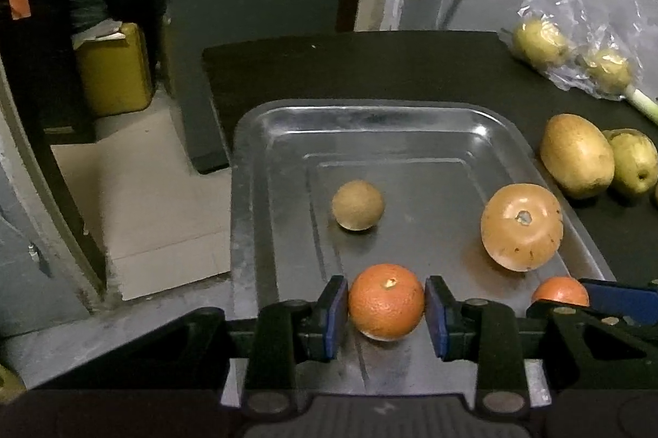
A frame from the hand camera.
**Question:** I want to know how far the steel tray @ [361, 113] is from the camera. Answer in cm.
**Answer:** 28.4

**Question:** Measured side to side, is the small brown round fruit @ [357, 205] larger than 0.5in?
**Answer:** Yes.

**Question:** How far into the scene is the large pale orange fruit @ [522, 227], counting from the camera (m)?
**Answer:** 0.199

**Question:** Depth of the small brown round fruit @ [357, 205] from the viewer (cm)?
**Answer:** 20.6

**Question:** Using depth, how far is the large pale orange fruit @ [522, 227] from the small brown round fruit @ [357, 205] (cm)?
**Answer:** 8.6

